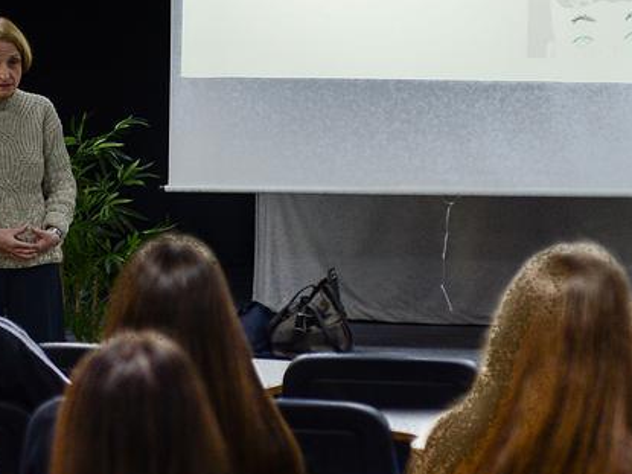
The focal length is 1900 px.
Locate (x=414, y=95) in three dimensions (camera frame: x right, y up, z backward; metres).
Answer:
(0.37, 0.54, -7.25)

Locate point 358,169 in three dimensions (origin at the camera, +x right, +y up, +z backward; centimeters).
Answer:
(16, 26, -730)

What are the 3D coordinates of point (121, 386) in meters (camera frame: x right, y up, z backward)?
(-0.18, -0.14, -1.73)

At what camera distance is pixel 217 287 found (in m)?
2.61

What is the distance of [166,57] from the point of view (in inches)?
332

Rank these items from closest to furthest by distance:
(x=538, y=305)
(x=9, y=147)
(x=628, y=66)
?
(x=538, y=305), (x=9, y=147), (x=628, y=66)

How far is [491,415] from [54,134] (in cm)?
325

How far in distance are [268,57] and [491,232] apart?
60.8 inches

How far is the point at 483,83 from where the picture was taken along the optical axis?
284 inches

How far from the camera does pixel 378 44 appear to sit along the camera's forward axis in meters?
7.19

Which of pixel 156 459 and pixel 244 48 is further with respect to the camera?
pixel 244 48

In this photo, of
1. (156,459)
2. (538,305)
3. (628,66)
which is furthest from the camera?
(628,66)

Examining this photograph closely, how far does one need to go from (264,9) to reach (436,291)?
67.0 inches

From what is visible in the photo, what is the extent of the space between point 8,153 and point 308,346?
67.8 inches

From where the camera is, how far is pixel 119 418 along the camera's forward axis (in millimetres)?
1724

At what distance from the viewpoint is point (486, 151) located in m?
7.27

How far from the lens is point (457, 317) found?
8247 millimetres

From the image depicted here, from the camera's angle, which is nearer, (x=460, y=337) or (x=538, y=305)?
(x=538, y=305)

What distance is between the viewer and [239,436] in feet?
7.95

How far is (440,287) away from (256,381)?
5.73m

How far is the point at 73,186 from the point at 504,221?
3162mm

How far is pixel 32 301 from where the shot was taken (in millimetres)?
5370

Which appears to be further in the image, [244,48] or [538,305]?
[244,48]
